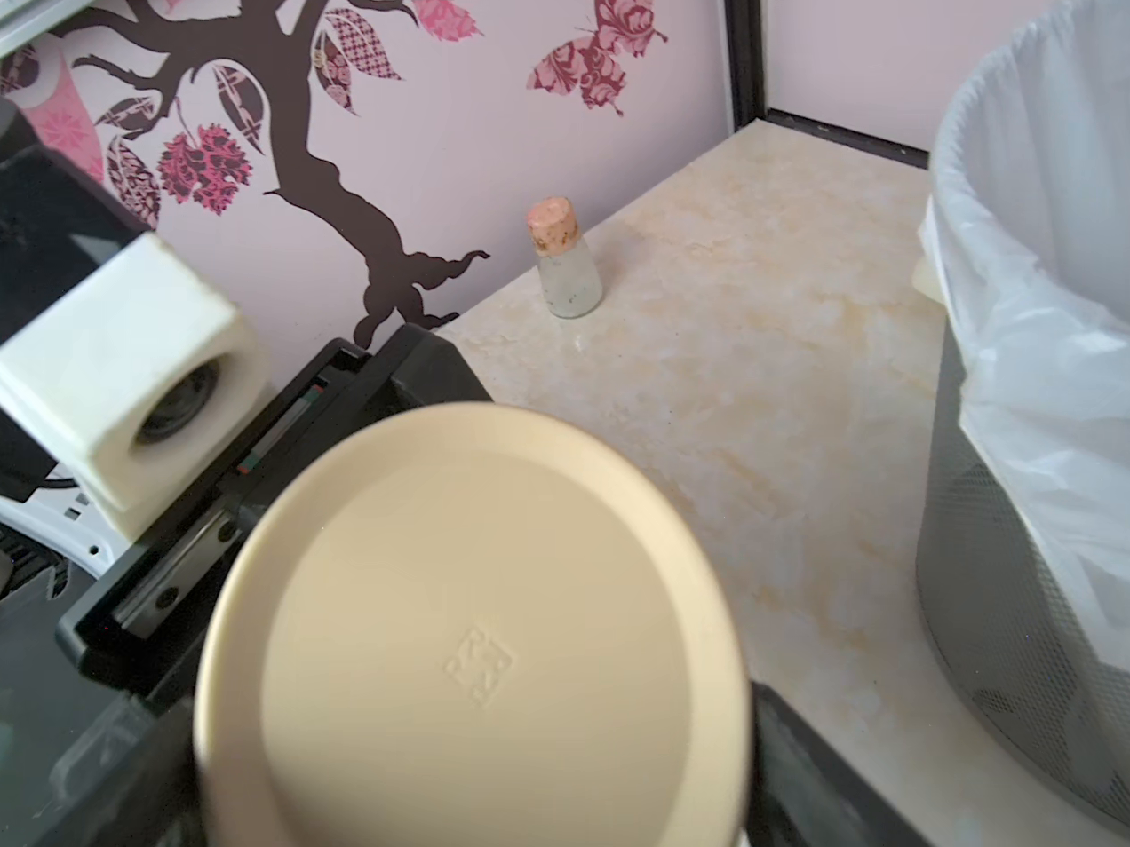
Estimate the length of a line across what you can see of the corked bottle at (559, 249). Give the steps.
Physical span ~ 12.0 cm
Edges: (543, 201), (581, 314)
Span in pixels = sqrt((581 - 543)**2 + (314 - 201)**2) = 119 px
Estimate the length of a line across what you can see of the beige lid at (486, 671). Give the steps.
Physical span ~ 8.4 cm
Edges: (200, 671), (744, 671)
Span in pixels = 744 - 200 = 544 px
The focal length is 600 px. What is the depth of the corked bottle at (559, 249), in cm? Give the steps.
Depth = focal length * physical span / span in pixels = 600 * 12.0 / 119 = 60.5 cm
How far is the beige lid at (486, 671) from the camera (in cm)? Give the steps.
Depth = focal length * physical span / span in pixels = 600 * 8.4 / 544 = 9.3 cm
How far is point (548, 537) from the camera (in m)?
0.103
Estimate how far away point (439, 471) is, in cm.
10.7
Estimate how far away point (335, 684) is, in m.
0.091
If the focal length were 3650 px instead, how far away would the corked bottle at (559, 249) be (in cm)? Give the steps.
Depth = focal length * physical span / span in pixels = 3650 * 12.0 / 119 = 368.1 cm
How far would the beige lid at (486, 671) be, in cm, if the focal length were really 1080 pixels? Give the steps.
Depth = focal length * physical span / span in pixels = 1080 * 8.4 / 544 = 16.7 cm
